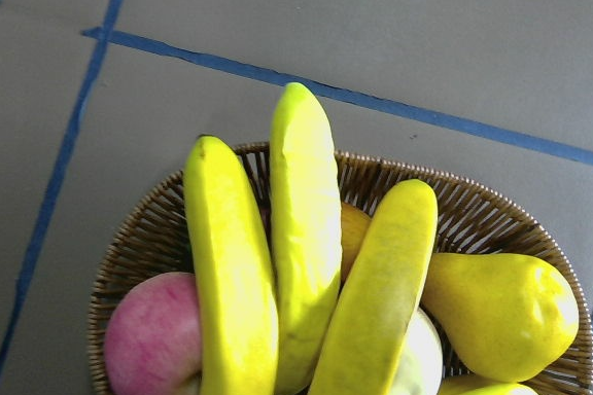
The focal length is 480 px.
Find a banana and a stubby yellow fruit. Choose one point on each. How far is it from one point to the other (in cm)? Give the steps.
Banana: pixel (382, 291), depth ≈ 24.3 cm
Stubby yellow fruit: pixel (506, 307), depth ≈ 26.3 cm
Difference in the image plane ≈ 7.4 cm
Depth difference = 26.3 − 24.3 = 2.0 cm
Straight-line distance = √(difference in the image plane² + depth difference²) = √(7.4² + 2.0²) = 7.7 cm
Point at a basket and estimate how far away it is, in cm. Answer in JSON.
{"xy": [480, 221], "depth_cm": 31.7}
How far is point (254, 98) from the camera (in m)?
0.35
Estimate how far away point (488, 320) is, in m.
0.27
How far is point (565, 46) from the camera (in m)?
0.36
